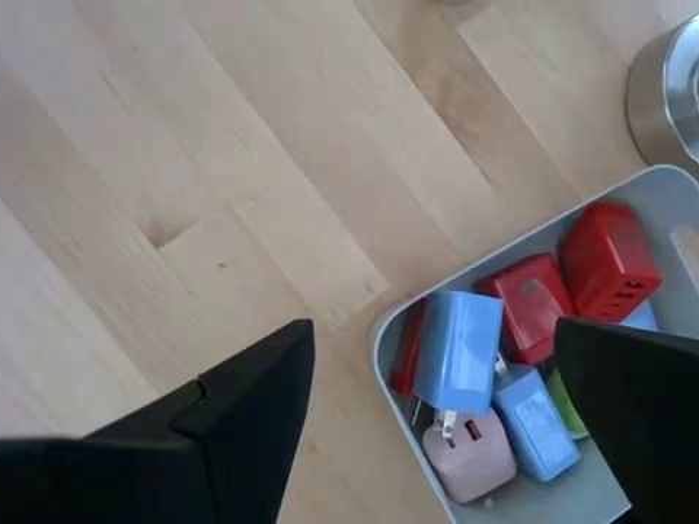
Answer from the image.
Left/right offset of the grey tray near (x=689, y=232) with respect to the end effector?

Right by 0.153 m

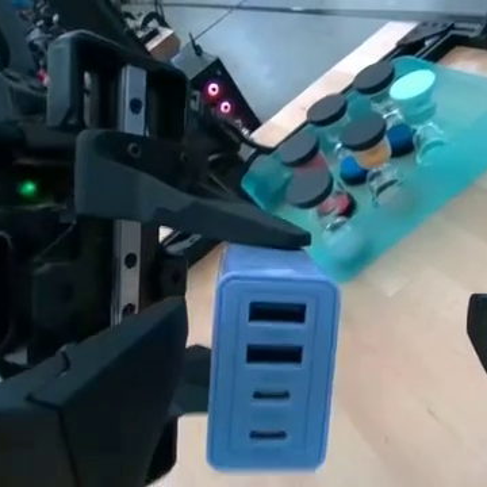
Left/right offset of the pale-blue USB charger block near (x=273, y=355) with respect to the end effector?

Left by 0.014 m

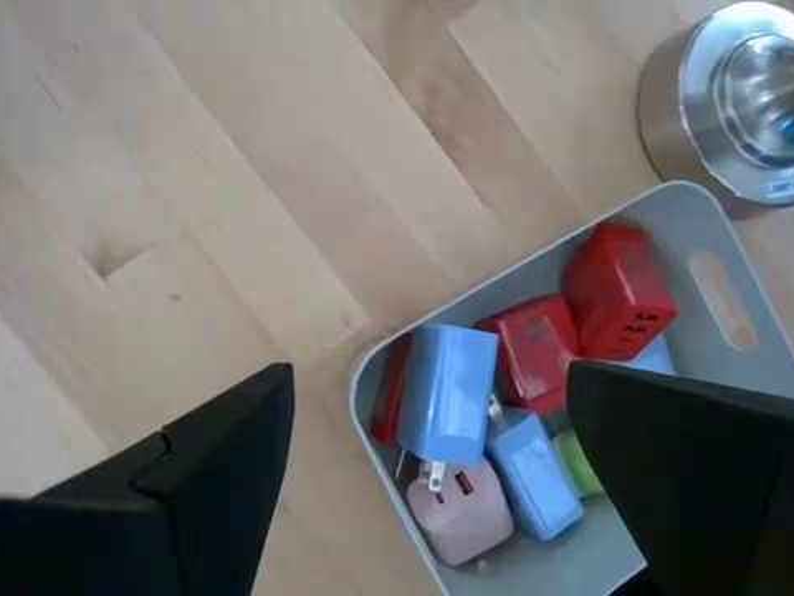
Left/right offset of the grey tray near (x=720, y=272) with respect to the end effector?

Right by 0.154 m

